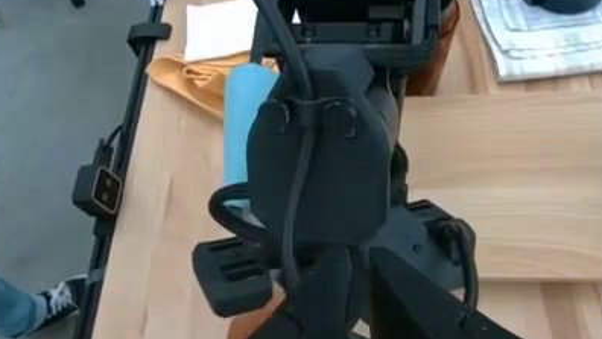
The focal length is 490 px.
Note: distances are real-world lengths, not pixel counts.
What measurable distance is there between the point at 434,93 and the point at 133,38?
41.5 centimetres

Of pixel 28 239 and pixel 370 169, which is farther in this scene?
pixel 28 239

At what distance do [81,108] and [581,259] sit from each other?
1764mm

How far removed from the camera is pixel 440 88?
22.59 inches

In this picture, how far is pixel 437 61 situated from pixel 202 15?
0.34 metres

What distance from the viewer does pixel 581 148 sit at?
0.47m

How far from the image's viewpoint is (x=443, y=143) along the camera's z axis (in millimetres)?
497

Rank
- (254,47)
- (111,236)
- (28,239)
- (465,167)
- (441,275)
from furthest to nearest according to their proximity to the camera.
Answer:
(28,239), (111,236), (465,167), (254,47), (441,275)

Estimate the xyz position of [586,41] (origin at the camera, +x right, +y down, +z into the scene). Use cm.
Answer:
(33.0, -14.8, 55.9)

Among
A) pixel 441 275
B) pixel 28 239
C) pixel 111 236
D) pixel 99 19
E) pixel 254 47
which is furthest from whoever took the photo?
pixel 99 19

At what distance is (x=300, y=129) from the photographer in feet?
0.63

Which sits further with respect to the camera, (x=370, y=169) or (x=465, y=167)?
(x=465, y=167)

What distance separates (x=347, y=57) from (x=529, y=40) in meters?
0.47

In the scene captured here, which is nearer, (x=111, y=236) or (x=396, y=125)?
(x=396, y=125)

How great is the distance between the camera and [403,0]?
0.23 metres

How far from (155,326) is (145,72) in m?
0.34

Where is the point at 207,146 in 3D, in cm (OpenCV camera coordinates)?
(-11.1, -2.7, 59.0)

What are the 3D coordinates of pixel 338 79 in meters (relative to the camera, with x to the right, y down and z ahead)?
(0.014, -0.034, 0.186)

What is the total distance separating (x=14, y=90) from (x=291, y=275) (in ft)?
6.76

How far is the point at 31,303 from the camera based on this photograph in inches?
52.17

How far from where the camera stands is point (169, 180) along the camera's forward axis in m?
0.58

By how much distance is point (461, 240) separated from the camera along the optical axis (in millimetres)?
261

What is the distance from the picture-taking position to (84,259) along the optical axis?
1518 millimetres
